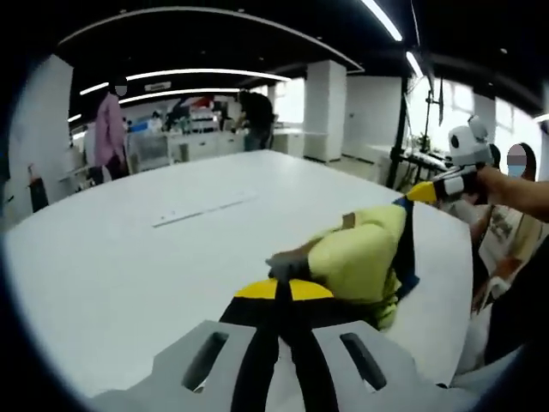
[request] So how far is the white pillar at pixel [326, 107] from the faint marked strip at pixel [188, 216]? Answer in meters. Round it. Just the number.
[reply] 4.3
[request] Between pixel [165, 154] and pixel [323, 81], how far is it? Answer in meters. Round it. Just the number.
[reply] 3.8
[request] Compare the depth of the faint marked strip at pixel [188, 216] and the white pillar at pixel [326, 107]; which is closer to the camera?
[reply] faint marked strip
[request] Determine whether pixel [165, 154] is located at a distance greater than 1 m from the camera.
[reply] Yep.
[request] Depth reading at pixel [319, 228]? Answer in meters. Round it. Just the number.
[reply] 0.4
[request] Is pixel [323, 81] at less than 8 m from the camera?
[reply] Yep.
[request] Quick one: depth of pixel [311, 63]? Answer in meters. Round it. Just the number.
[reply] 3.6
